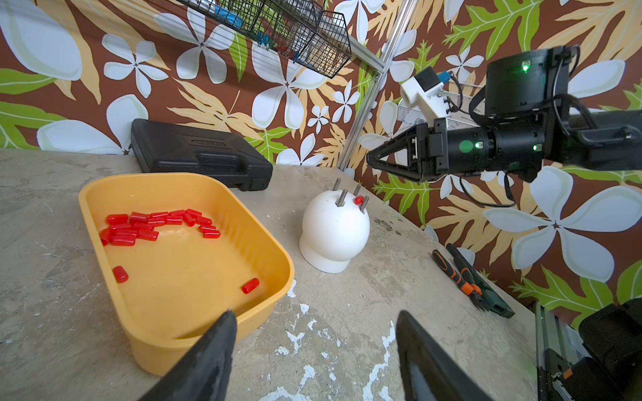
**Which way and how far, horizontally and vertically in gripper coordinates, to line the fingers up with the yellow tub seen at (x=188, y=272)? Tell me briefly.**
Shift 16.3 centimetres to the left and 11.8 centimetres down.

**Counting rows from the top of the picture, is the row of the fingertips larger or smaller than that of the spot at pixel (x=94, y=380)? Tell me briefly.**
The row number is smaller for the fingertips.

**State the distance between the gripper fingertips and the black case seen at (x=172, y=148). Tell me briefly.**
It measures 42.0 centimetres.

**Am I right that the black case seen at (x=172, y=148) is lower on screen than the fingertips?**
No.

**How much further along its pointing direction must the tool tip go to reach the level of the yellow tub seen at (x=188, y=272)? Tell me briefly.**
About 14.9 centimetres along the axis.

